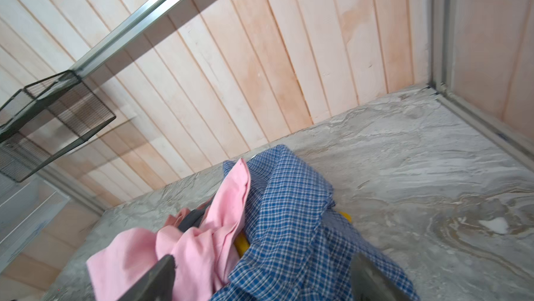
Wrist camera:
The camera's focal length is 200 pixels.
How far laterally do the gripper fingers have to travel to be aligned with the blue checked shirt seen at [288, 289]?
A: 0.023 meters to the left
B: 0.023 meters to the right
B
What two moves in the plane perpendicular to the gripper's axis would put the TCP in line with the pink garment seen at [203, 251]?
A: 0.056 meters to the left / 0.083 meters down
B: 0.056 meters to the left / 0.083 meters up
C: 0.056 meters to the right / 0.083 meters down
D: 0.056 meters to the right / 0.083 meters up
A
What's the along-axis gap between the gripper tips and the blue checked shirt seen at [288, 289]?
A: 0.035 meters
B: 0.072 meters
A
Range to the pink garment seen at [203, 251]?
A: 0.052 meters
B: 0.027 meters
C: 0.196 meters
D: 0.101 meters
C
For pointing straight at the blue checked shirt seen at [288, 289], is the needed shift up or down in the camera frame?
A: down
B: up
A
